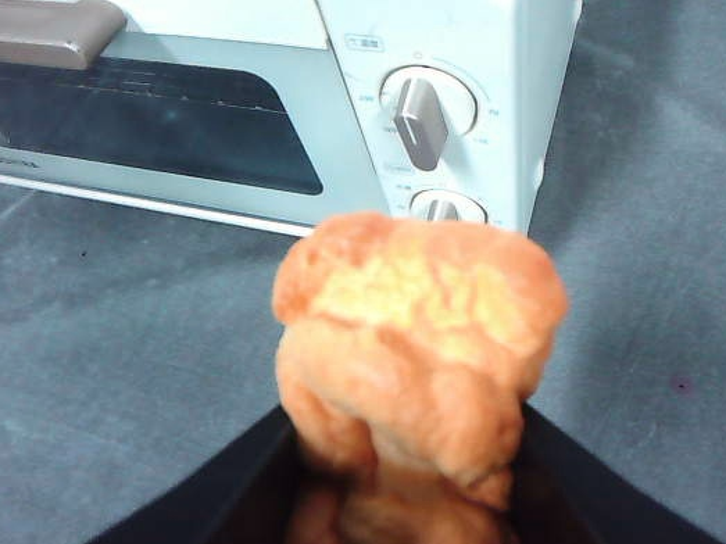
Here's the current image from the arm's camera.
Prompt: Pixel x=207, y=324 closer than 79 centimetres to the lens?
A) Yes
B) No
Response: A) Yes

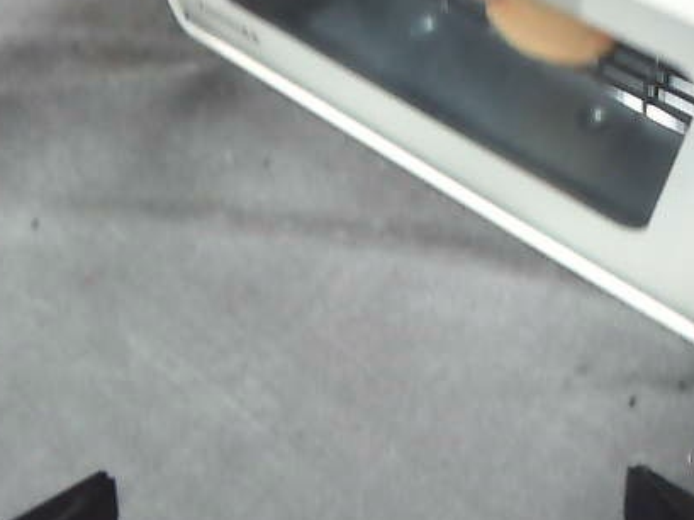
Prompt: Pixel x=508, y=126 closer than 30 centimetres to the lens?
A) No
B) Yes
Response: A) No

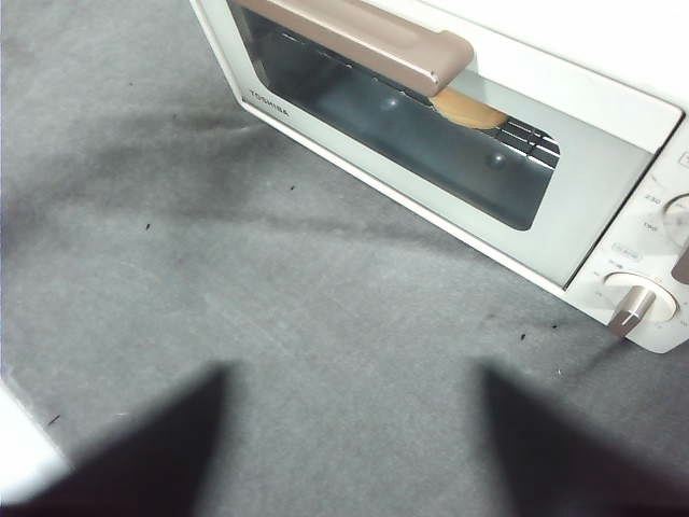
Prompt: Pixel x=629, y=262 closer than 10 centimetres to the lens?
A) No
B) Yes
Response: A) No

